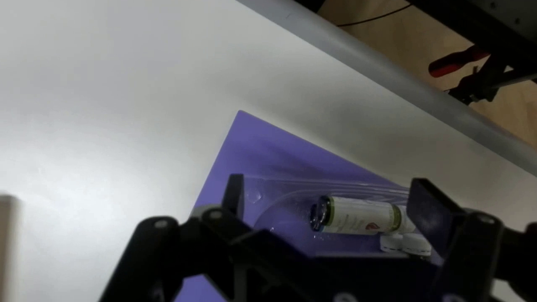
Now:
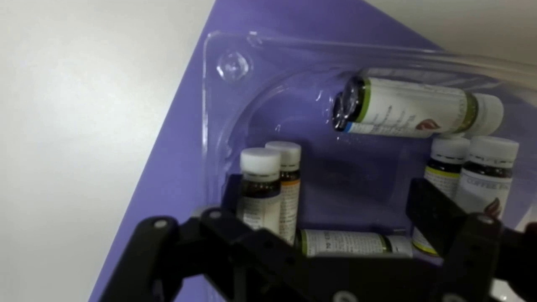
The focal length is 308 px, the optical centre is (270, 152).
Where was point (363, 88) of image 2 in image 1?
[328, 203]
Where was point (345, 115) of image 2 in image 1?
[320, 221]
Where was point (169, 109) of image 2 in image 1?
hidden
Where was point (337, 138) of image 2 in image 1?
[314, 236]
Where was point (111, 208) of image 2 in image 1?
out of view
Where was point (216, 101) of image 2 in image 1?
hidden
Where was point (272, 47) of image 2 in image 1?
[265, 176]
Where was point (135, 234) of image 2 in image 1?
on the gripper
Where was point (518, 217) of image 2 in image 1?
hidden
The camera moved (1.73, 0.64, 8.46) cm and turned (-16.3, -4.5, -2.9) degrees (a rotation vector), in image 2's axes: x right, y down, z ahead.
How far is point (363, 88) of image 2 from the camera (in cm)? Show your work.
Match in image 1: (328, 203)
Lens distortion: small
With the camera's turn undone = (328, 203) rotated by (16.3, 4.5, 2.9) degrees = (353, 118)
Parallax in y = 118 - 88 = 30 px
Pixels from centre = 118 - 152 = -34 px
Depth = (focal length × move down - pixels from centre × move ahead) / parallax = (308 × 0.64 - (-34) × 8.46) / 30 = (197.12 - (-287.64)) / 30 = 484.76 / 30 = 16.2 cm
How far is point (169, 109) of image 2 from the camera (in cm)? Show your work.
Match in image 1: hidden, so can't triangulate
Depth ≈ 19.0 cm
